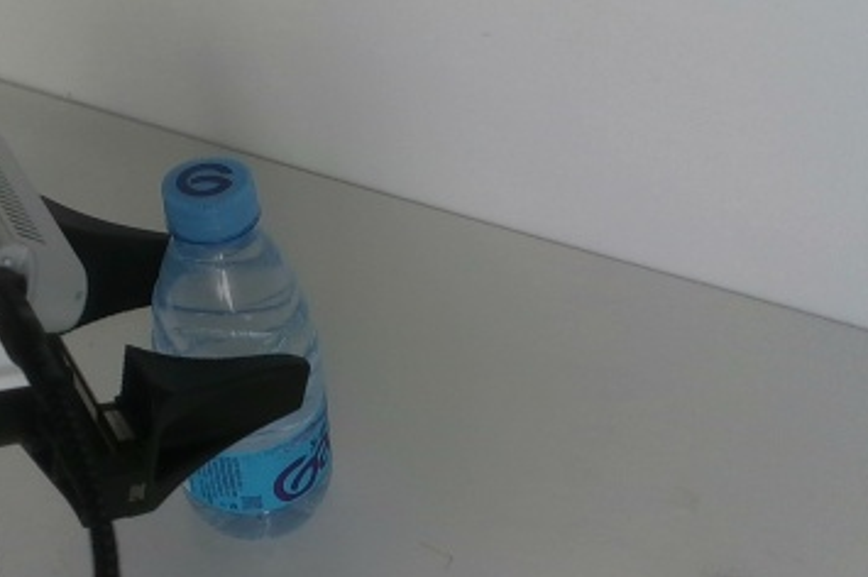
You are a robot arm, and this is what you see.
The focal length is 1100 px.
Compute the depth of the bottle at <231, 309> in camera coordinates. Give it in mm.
Maybe 383 millimeters.
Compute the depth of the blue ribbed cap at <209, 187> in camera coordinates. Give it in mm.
Maybe 365 millimeters.
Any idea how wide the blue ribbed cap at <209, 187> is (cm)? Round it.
About 3 centimeters.
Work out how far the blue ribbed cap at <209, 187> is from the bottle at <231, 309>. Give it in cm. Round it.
approx 4 centimeters
